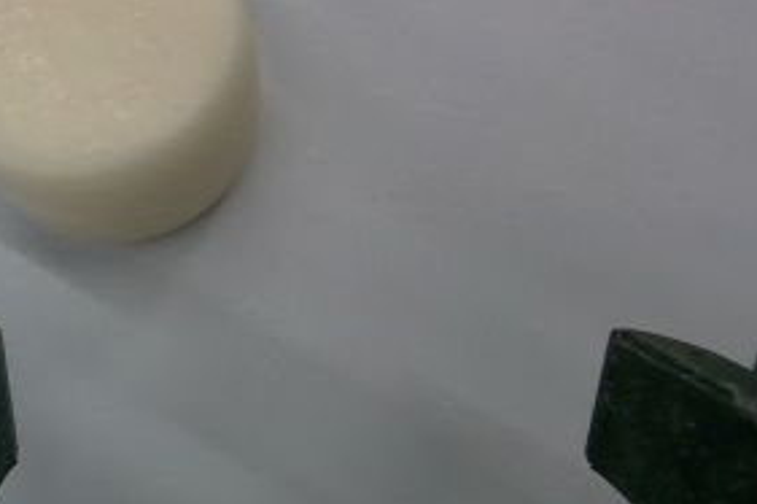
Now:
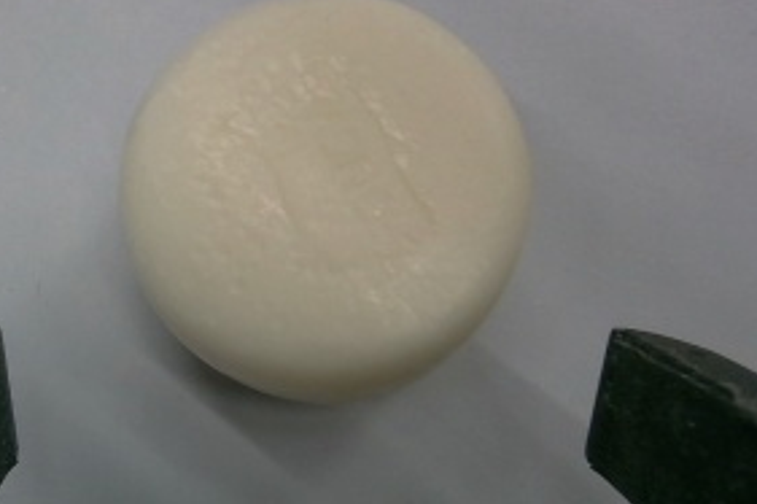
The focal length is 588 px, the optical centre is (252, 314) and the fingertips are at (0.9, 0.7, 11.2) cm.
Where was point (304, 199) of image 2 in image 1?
[66, 52]
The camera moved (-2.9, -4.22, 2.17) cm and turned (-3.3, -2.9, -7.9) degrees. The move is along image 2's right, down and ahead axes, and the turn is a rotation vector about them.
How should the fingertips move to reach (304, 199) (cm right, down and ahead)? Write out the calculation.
Same point in image 1: (66, 52)
Lens distortion: small
Corrected for the turn = (66, 52) rotated by (3.3, 2.9, 7.9) degrees = (134, -8)
Disparity in y = -8 − 199 = -207 px
Pixels from centre = -8 − 314 = -322 px
Depth = (focal length × move down − pixels from centre × move ahead) ÷ disparity = (588 × (-4.22) − (-322) × 2.17) ÷ (-207) = (-2481.36 − (-698.74)) ÷ (-207) = -1782.62 ÷ (-207) = 8.6 cm
Right of the camera = (x − centre x) × depth ÷ focal length = (304 − 252) × 8.6 ÷ 588 = 0.8 cm
Down from the camera = (y − centre y) × depth ÷ focal length = (199 − 314) × 8.6 ÷ 588 = -1.7 cm
Offset = (right, down, depth) − fingertips = (0.8, -1.7, 8.6) − (0.9, 0.7, 11.2) = (-0.1, -2.4, -2.6) cm
Would the fingertips close on that exact spot? no
